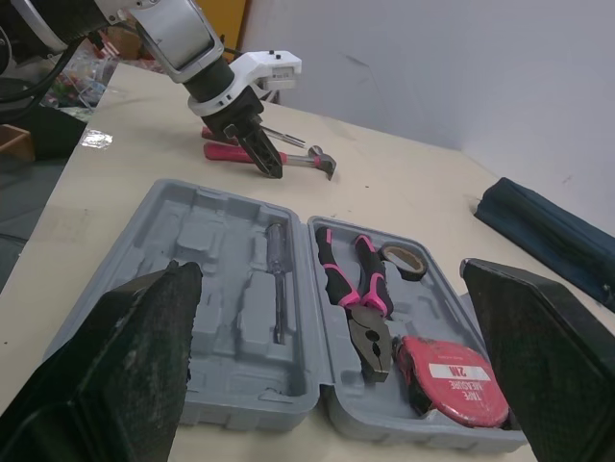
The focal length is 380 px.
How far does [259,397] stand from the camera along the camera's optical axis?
0.167 m

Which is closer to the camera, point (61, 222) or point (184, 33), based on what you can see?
point (61, 222)

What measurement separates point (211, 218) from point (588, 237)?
17.91 inches

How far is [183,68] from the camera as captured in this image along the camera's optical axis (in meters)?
0.344

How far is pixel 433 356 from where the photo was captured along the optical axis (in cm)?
22.4

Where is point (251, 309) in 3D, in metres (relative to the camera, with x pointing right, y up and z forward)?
(-0.032, -0.045, 0.218)

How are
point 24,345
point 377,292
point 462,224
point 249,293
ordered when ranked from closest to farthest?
point 24,345, point 249,293, point 377,292, point 462,224

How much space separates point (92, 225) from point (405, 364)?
0.228 meters

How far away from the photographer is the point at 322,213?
0.397m

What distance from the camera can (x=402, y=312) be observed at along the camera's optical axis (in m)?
0.274

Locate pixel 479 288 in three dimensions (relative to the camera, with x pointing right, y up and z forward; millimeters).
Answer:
(42, -14, 91)

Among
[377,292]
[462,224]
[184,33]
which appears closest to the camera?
[377,292]

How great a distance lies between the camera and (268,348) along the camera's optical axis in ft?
0.660

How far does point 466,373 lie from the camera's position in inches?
8.60

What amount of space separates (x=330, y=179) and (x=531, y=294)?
420 mm

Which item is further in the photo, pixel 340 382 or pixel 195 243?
pixel 195 243

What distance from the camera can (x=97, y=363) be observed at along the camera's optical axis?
0.179 feet

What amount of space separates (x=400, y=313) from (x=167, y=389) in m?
0.221

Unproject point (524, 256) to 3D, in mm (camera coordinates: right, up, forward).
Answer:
(283, -34, 489)

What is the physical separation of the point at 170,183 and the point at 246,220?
0.068 metres

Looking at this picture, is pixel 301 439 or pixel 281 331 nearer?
pixel 301 439

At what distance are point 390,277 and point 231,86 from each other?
0.774ft

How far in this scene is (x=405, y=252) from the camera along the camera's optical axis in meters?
0.348
